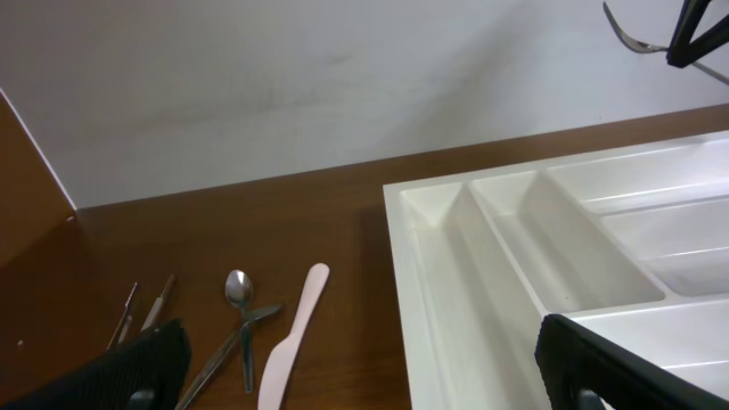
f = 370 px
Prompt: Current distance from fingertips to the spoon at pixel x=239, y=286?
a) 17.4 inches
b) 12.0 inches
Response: b) 12.0 inches

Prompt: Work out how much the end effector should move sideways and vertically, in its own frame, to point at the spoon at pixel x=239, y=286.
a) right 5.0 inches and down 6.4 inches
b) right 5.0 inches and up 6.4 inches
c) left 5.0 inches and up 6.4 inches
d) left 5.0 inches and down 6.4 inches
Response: d) left 5.0 inches and down 6.4 inches

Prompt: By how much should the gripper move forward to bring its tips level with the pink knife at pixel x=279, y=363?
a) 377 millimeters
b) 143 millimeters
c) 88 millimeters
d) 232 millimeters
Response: b) 143 millimeters

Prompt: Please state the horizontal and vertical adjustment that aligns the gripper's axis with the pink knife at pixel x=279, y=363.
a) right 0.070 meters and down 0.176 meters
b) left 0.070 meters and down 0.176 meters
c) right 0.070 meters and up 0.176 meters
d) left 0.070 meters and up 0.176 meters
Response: b) left 0.070 meters and down 0.176 meters

